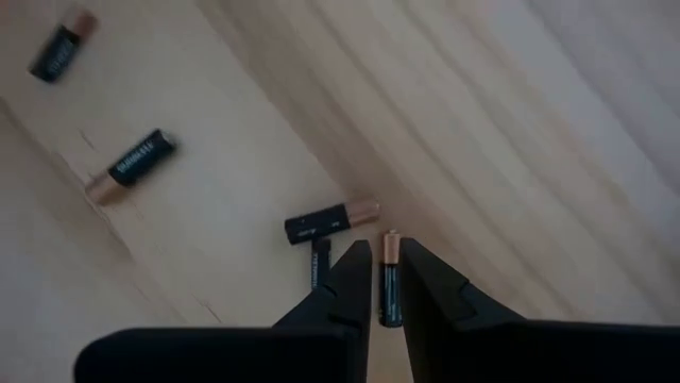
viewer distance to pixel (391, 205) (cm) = 18.8
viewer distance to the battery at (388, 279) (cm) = 17.6
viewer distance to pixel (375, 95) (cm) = 18.9
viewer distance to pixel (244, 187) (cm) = 18.8
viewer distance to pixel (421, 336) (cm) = 7.8
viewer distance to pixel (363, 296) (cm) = 7.0
